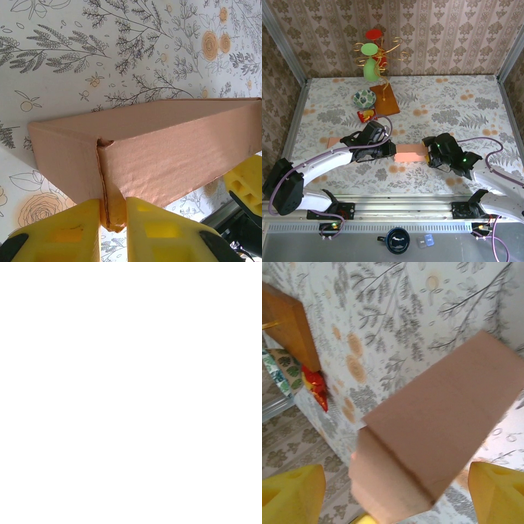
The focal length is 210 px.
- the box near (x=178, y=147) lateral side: right
